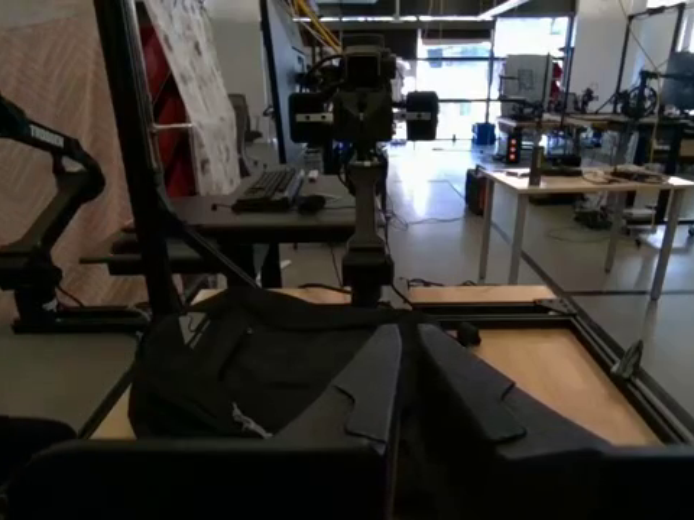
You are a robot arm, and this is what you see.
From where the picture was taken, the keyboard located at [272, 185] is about 3.9 feet away.
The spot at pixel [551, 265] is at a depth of 11.9 feet.
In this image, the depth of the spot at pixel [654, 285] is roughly 10.3 feet.
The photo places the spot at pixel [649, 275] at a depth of 11.2 feet.
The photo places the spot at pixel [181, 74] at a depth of 7.2 feet.
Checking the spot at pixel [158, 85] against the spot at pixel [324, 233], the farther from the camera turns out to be the spot at pixel [158, 85].
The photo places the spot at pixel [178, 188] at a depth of 7.0 feet.
